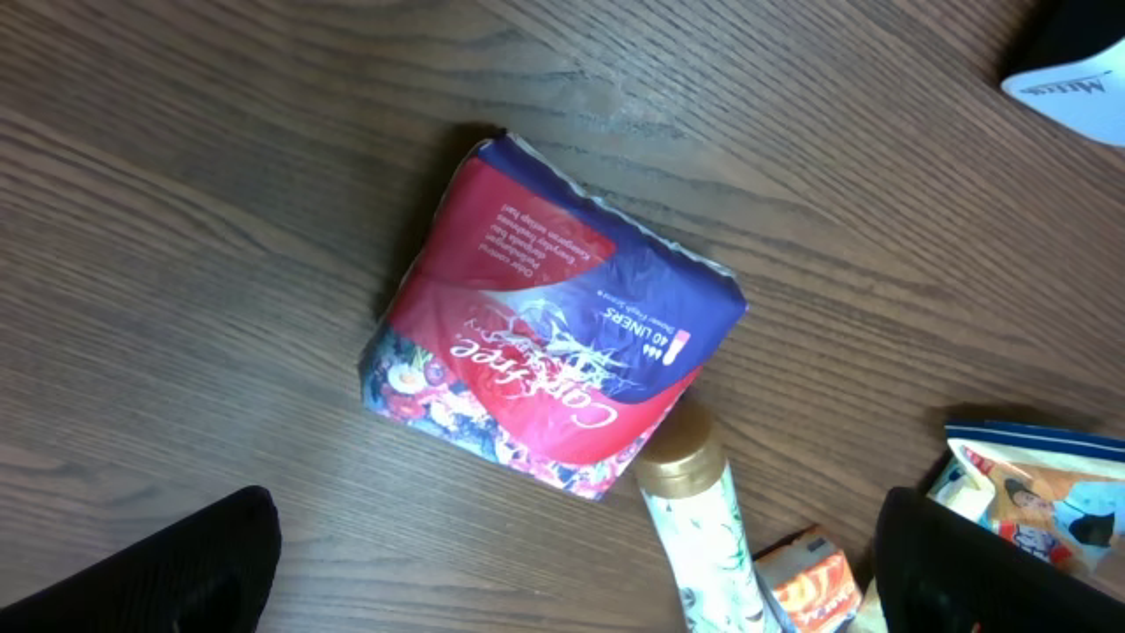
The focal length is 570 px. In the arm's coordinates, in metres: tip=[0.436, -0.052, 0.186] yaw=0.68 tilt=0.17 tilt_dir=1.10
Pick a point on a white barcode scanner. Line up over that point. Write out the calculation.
White barcode scanner: pixel (1064, 76)
Where the gripper would land: (509, 276)
Offset right in the image ≈ 0.236 m
Offset up in the image ≈ 0.073 m
Image right, in the arm's axes = (cos(yaw), sin(yaw)) = (cos(0.68), sin(0.68)) = (0.778, 0.629)
Image up, in the arm's axes = (-sin(yaw), cos(yaw)) = (-0.629, 0.778)
Move = offset right × image right + offset up × image up = 0.236 × (0.778, 0.629) + 0.073 × (-0.629, 0.778) = (0.138, 0.205) m
Target = tip + move = (0.436, -0.052) + (0.138, 0.205) = (0.574, 0.153) m
Distance to move = √(0.138² + 0.205²) = 0.247 m
Lined up already (within 0.02 m)? 0.247 ≥ 0.02, so no
